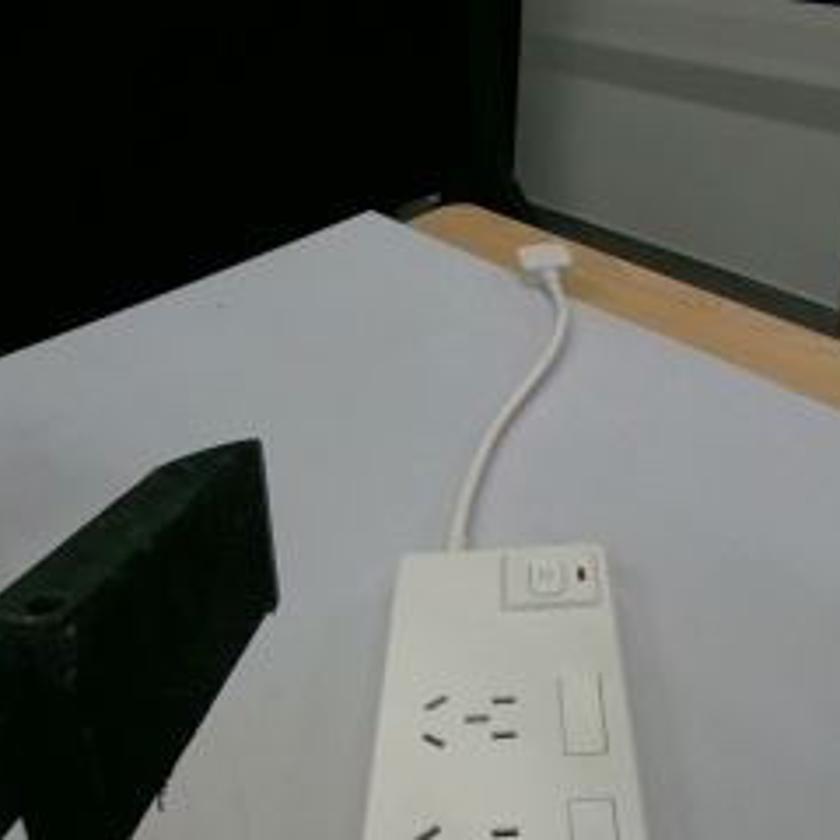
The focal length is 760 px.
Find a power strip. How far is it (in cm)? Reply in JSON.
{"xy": [505, 761], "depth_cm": 24.2}
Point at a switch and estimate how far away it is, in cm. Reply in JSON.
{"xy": [582, 715], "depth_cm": 25.2}
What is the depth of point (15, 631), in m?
0.058
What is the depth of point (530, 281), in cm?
53.6
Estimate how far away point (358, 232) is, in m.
0.629
